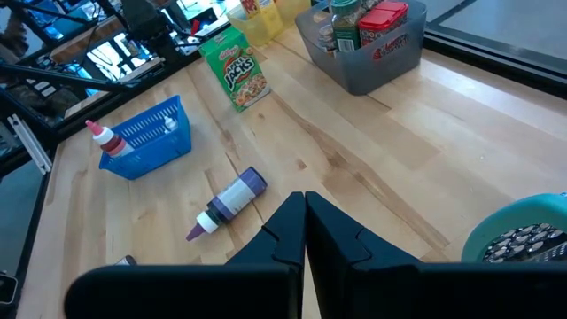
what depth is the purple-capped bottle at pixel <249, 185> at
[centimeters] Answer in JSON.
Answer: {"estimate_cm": 36.2}
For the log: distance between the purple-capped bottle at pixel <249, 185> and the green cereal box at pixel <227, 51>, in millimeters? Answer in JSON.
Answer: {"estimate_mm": 227}
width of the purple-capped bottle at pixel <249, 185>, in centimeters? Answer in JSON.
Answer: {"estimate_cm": 3.4}
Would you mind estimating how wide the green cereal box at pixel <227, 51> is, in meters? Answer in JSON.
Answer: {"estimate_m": 0.068}
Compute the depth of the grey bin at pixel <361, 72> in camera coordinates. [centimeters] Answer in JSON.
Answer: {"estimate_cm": 40.3}
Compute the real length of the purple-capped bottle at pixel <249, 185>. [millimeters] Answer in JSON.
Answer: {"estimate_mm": 121}
